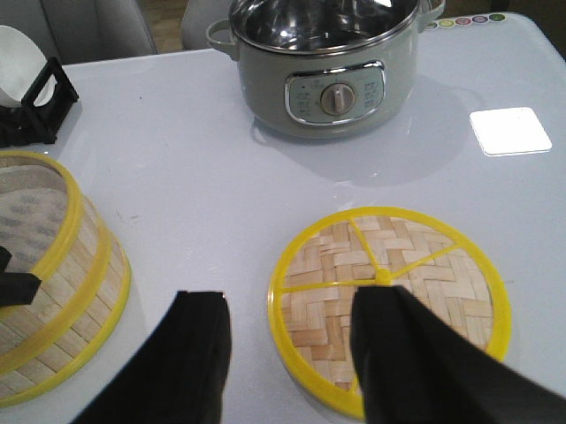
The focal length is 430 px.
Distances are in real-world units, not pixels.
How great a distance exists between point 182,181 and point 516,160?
41.5 centimetres

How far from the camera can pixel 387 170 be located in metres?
0.542

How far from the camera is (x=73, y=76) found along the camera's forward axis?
782 mm

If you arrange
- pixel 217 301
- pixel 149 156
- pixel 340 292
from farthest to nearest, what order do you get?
1. pixel 149 156
2. pixel 340 292
3. pixel 217 301

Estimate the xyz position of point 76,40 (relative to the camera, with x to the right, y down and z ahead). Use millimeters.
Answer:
(-415, -330, 896)

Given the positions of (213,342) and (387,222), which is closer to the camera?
(213,342)

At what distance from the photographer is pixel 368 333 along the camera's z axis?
0.092 m

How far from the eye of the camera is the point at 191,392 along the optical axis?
70 mm

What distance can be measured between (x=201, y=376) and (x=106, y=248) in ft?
1.298

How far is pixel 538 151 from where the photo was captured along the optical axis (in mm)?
534

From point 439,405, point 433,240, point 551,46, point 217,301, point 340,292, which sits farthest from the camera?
point 551,46

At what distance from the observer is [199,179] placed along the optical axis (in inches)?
22.48

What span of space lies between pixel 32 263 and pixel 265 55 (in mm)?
321

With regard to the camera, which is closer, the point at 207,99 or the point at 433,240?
the point at 433,240

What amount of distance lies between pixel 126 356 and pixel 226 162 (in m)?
0.272

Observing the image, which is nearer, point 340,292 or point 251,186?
point 340,292

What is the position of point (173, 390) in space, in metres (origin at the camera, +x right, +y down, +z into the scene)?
(-0.017, 0.030, 0.070)

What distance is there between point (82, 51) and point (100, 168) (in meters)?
0.423

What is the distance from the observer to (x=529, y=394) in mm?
65

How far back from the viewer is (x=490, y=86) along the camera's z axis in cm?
62.6

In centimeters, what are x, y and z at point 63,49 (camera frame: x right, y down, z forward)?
(-45.3, -32.0, 91.8)

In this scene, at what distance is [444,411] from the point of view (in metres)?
0.072

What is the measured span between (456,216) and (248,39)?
1.026 feet
